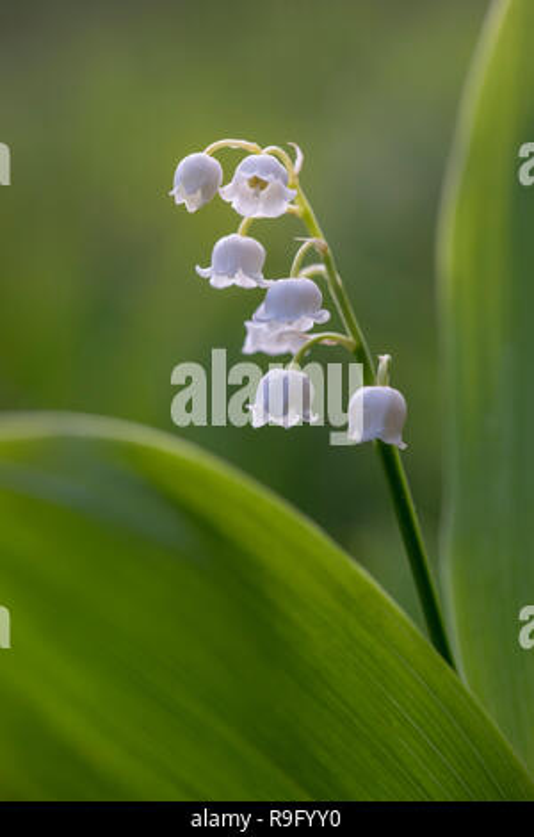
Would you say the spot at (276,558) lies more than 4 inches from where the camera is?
yep

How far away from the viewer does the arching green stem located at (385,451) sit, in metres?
0.155 metres

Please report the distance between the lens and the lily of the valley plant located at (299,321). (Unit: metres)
0.161 metres

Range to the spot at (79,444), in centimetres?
15.0 centimetres

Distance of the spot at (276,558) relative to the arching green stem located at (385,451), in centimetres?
1.8 centimetres

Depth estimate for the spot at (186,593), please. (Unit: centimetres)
14.8 centimetres

